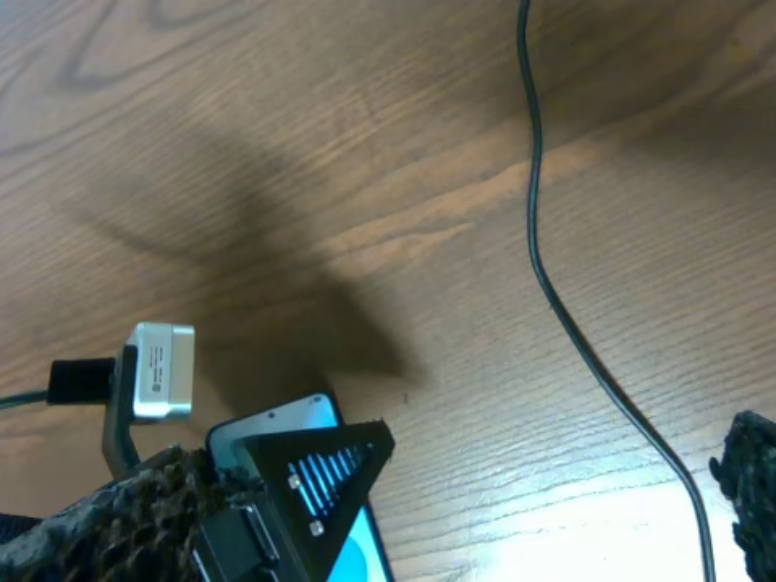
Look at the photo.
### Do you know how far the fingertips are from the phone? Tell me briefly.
Around 9.3 inches, I'd say.

